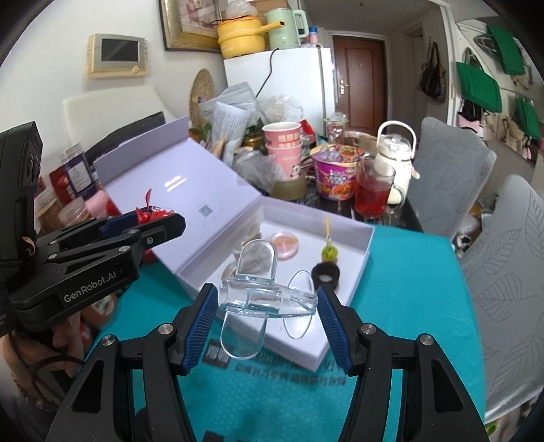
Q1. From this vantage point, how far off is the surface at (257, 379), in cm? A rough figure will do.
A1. About 21 cm.

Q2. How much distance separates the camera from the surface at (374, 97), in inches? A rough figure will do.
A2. About 108 in from the camera.

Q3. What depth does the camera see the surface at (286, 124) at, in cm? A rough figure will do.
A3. The camera is 45 cm from the surface at (286, 124).

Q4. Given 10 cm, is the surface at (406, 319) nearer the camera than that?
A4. no

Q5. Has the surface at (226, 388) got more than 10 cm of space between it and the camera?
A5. yes

